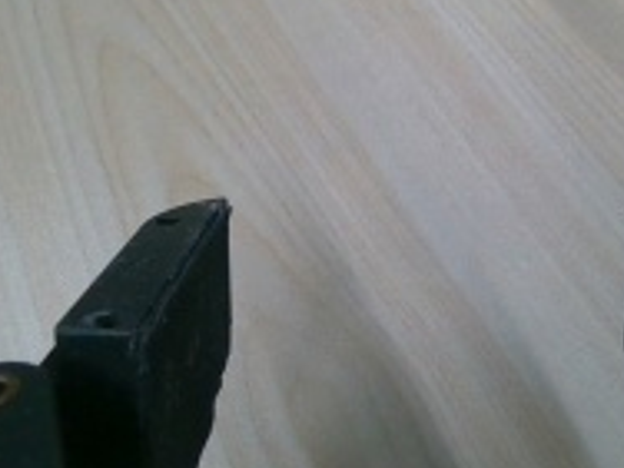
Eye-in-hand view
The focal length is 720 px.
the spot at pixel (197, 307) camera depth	8cm.
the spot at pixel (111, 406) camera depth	7cm.
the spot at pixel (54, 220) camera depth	15cm.
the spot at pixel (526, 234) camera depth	14cm.
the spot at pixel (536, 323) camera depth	13cm.
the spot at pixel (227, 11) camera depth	17cm.
